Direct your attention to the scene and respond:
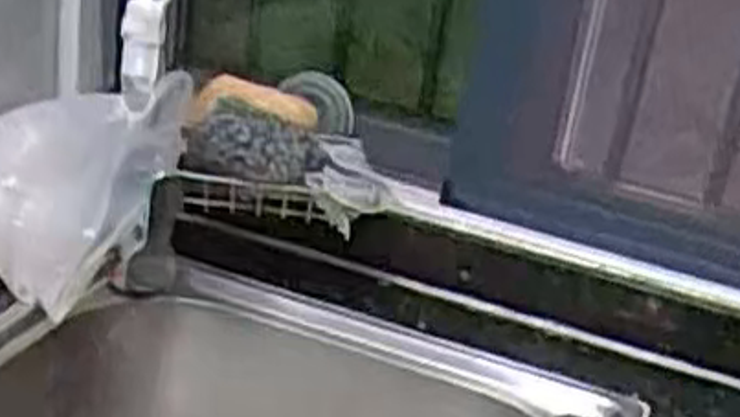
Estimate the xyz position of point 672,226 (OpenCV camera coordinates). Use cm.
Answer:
(25.3, 1.6, 101.6)

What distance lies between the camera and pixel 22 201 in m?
0.965

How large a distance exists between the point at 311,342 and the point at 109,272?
17.8 centimetres

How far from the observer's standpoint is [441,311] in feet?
3.552

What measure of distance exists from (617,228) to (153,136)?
0.391 meters

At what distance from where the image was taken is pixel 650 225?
1013 mm

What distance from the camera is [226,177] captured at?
92.4cm

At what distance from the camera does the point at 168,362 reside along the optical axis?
3.375ft

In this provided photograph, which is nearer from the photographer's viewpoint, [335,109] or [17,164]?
[17,164]

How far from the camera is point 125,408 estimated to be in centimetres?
105.4

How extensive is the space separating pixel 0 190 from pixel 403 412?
368 millimetres

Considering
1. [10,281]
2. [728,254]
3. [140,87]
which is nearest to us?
[140,87]

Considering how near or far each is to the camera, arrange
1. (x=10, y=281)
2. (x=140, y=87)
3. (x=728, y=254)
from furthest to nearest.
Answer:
(x=728, y=254) > (x=10, y=281) > (x=140, y=87)

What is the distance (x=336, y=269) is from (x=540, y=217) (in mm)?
183

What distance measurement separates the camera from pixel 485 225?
102.9 centimetres

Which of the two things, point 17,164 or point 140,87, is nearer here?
point 140,87

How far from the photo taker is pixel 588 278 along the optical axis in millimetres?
1040

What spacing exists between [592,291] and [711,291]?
0.324 ft

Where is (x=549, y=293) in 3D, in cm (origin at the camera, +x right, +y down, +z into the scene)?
(15.6, 7.3, 105.0)

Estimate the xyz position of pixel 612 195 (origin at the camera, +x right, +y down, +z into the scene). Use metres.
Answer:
(0.201, -0.011, 1.009)

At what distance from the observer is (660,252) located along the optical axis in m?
1.038

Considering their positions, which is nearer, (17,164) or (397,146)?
(17,164)

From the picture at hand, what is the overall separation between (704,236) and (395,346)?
0.274m
